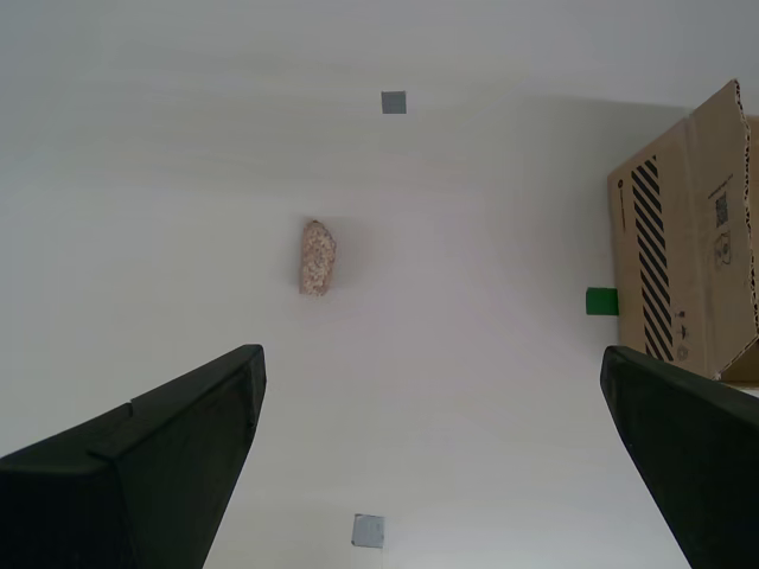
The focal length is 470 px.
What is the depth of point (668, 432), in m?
0.08
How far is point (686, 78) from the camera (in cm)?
47.3
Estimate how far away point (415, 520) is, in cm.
37.3
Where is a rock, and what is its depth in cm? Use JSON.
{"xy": [320, 248], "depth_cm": 39.5}
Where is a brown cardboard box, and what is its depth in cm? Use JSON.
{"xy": [683, 196], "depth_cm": 33.5}
